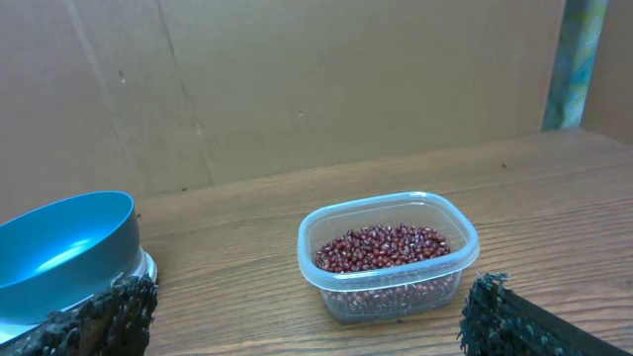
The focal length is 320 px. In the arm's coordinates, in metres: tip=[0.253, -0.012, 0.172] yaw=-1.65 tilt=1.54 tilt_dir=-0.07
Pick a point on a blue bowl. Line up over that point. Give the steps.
Blue bowl: pixel (69, 243)
Spot straight below the gripper: below the image
Error right in the image ≈ -0.332 m
Error up in the image ≈ 0.247 m
Image right, in the arm's axes = (cos(yaw), sin(yaw)) = (cos(-1.65), sin(-1.65)) = (-0.079, -0.997)
Image up, in the arm's axes = (-sin(yaw), cos(yaw)) = (0.997, -0.079)
Move = error right · image right + error up · image up = -0.332 · (-0.079, -0.997) + 0.247 · (0.997, -0.079) = (0.272, 0.311) m
New position = tip + move = (0.253, -0.012) + (0.272, 0.311) = (0.525, 0.299) m
Distance to move = √(0.272² + 0.311²) = 0.413 m
Lined up already (within 0.02 m)? 0.413 ≥ 0.02, so no
